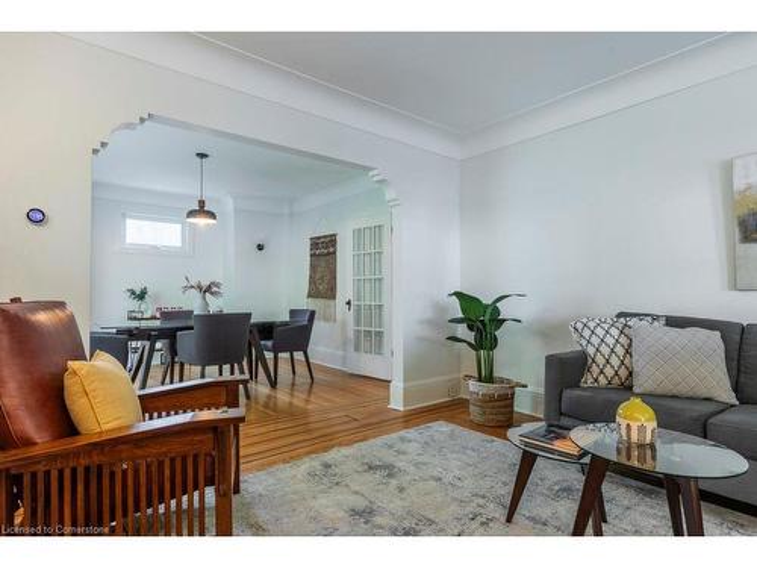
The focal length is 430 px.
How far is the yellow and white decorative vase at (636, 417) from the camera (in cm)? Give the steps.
Endpoints: (636, 396), (636, 444)
Real span: about 17.4 cm
Span in pixels = 444 - 396 = 48 px
Distance = focal length * real span / span in pixels = 430 * 17.4 / 48 = 155.9 cm
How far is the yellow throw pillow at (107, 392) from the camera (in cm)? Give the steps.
Endpoints: (96, 351), (119, 428)
Real span: about 27.1 cm
Span in pixels = sqrt((119 - 96)^2 + (428 - 351)^2) = 80 px
Distance = focal length * real span / span in pixels = 430 * 27.1 / 80 = 145.7 cm
